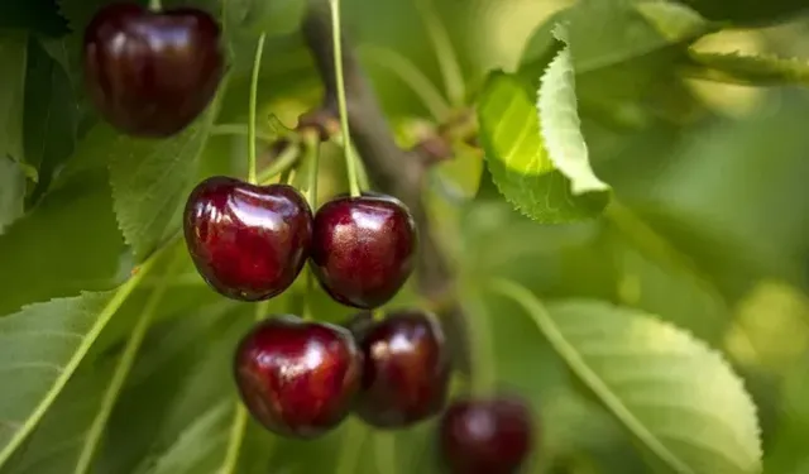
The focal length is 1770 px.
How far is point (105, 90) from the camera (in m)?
0.338
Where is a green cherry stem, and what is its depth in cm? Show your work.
Pixel: (253, 110)
Edges: (249, 182), (262, 33)
Size in pixels = √((262 − 249)² + (182 − 33)²) = 150 px
Actual size ≈ 3.0 cm
Distance from the camera = focal length × actual size ÷ size in pixels = 1770 × 3.0 ÷ 150 = 35.4 cm
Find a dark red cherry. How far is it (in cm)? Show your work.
Pixel: (247, 237)
Edges: (186, 205), (304, 263)
Size in pixels = √((304 − 186)² + (263 − 205)²) = 131 px
Actual size ≈ 2.5 cm
Distance from the camera = focal length × actual size ÷ size in pixels = 1770 × 2.5 ÷ 131 = 33.8 cm
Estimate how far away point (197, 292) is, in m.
0.427
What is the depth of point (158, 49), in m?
0.336
